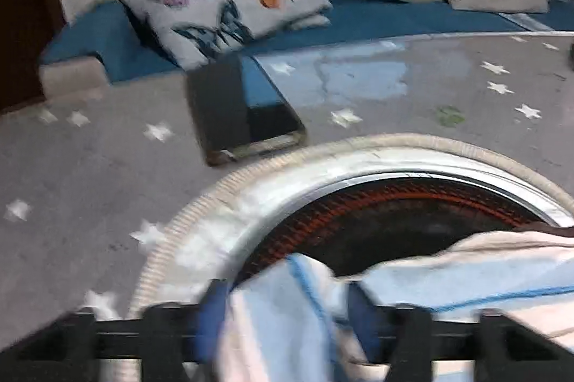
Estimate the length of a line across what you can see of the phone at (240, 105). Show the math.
True size ≈ 7.9 cm
Opposite edges: (193, 118), (281, 94)
Size in the image = √((281 - 193)² + (118 - 94)²) = 91 px
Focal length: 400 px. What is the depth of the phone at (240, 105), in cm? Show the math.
Distance = focal length × true size / size in the image = 400 × 7.9 / 91 = 34.7 cm
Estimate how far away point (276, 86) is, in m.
0.374
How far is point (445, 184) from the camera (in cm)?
26.5
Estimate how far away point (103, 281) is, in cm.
21.9
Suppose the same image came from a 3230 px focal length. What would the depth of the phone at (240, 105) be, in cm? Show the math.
Distance = focal length × true size / size in the image = 3230 × 7.9 / 91 = 280.4 cm
